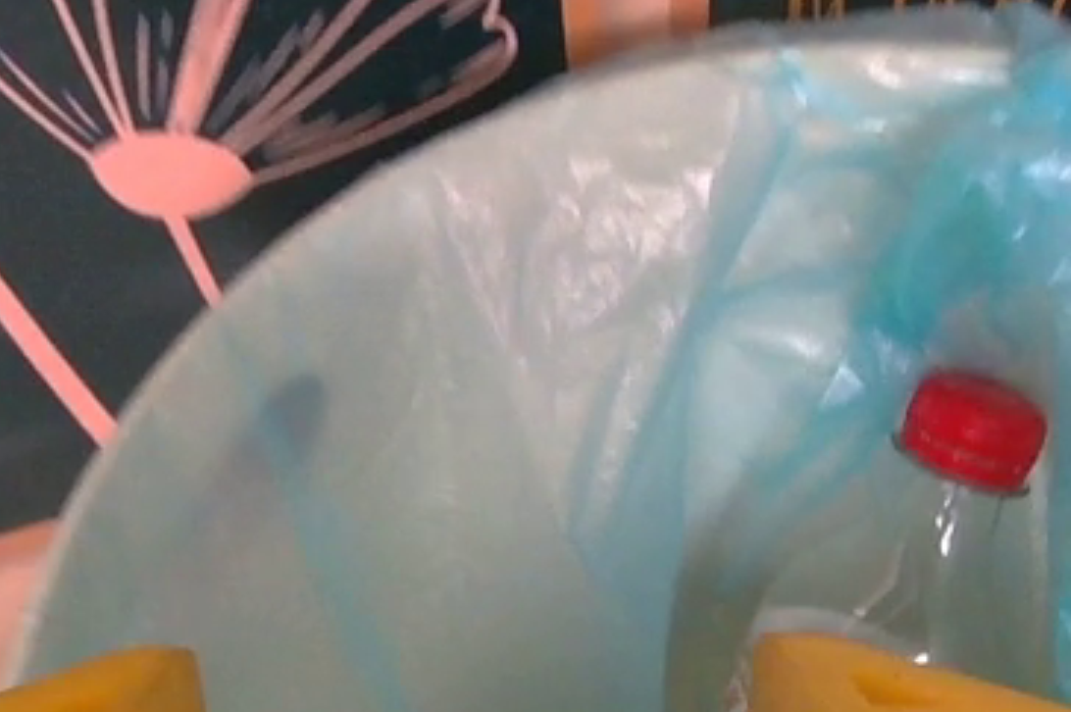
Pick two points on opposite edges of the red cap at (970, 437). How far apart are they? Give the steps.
Actual size ≈ 2.4 cm
Opposite edges: (950, 478), (997, 383)
Size in pixels = sqrt((997 - 950)^2 + (478 - 383)^2) = 106 px
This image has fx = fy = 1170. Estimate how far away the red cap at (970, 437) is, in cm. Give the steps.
Distance from the camera = focal length * actual size / size in pixels = 1170 * 2.4 / 106 = 26.5 cm
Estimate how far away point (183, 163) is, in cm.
32.0
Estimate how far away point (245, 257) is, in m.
0.350
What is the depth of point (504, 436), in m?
0.252
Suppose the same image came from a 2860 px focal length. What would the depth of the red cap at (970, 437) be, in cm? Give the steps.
Distance from the camera = focal length * actual size / size in pixels = 2860 * 2.4 / 106 = 64.8 cm
